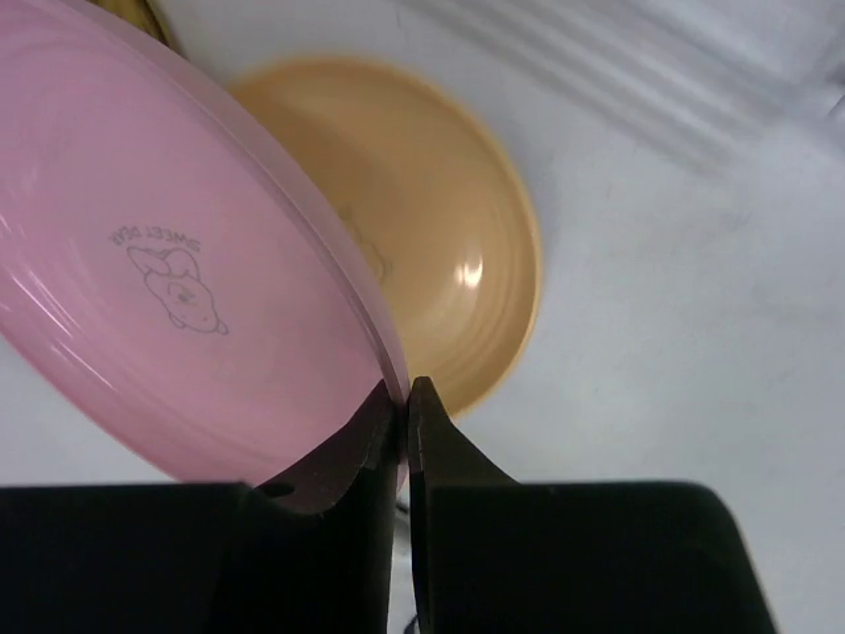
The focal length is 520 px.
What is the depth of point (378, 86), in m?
0.225
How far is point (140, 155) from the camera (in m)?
0.134
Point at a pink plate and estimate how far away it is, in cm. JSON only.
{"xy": [189, 291], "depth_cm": 16.6}
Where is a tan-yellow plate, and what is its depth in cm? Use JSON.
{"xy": [429, 197], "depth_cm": 25.2}
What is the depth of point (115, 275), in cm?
17.5
